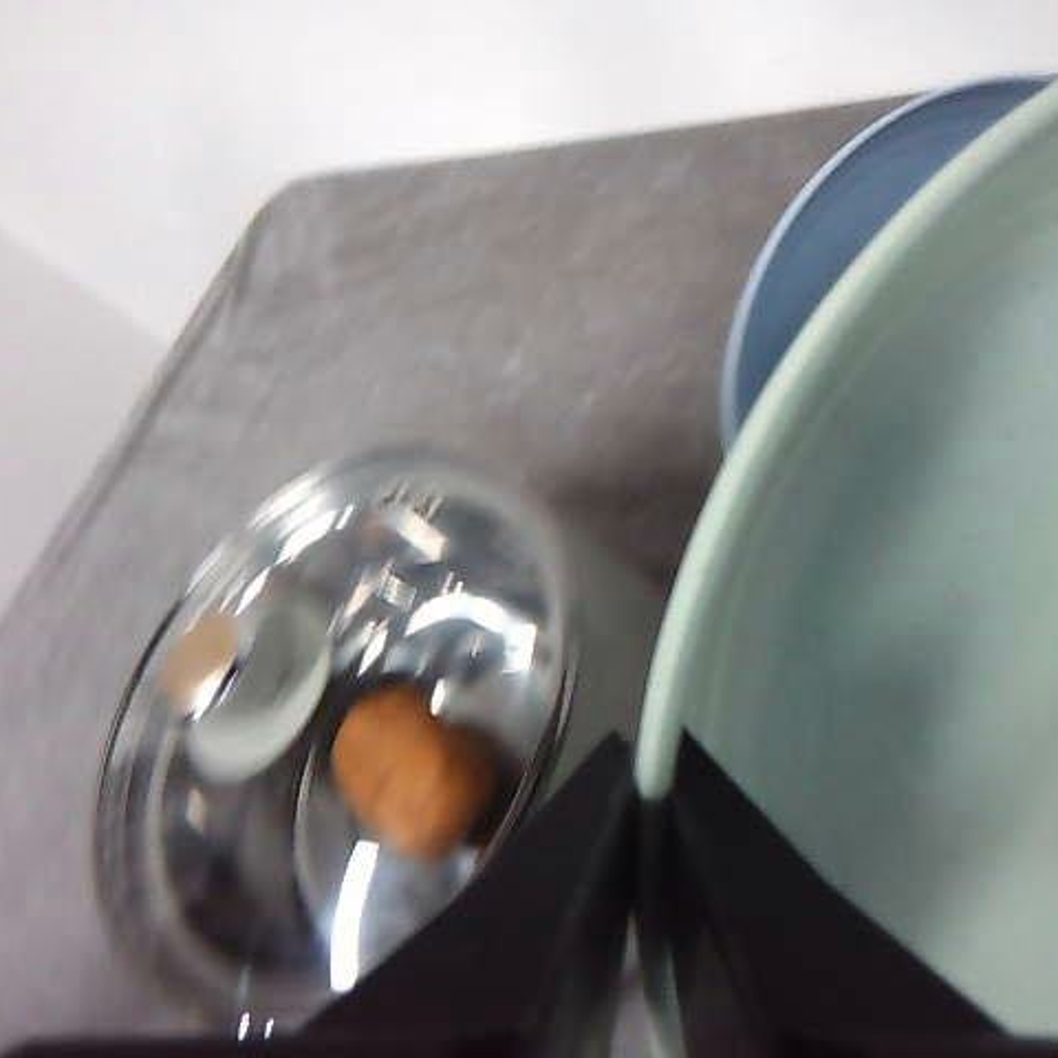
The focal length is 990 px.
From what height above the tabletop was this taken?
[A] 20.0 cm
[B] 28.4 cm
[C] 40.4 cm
C
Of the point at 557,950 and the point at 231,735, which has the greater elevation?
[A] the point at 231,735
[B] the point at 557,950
B
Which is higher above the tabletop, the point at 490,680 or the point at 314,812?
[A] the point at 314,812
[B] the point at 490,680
A
